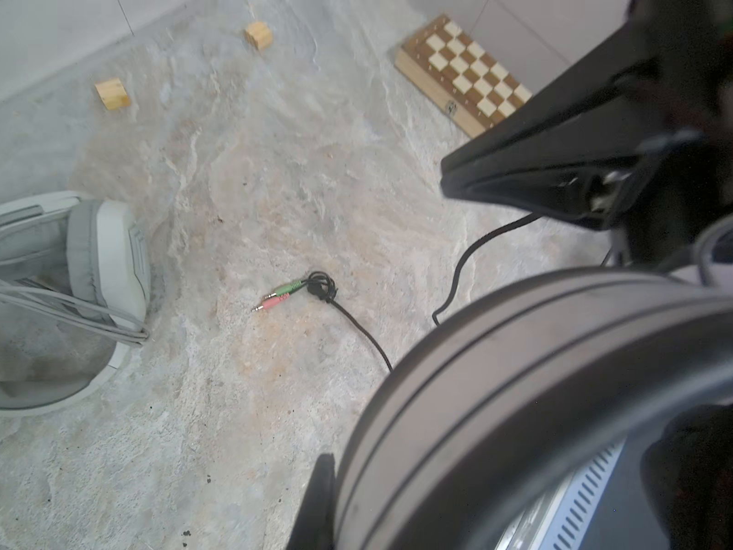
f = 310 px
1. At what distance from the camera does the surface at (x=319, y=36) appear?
51.7 cm
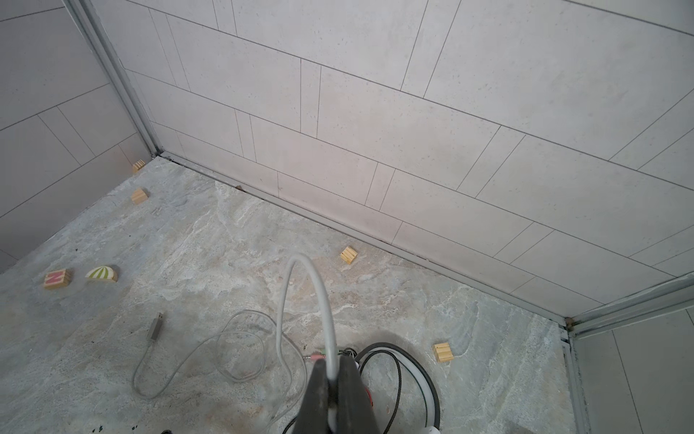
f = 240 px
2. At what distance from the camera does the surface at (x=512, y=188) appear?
42.9 cm
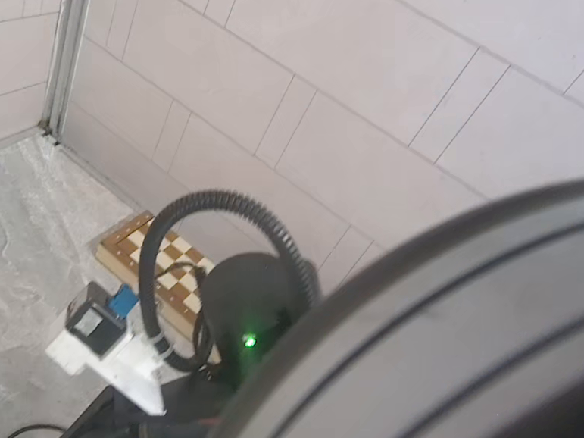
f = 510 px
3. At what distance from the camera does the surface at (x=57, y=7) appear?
77.3 cm
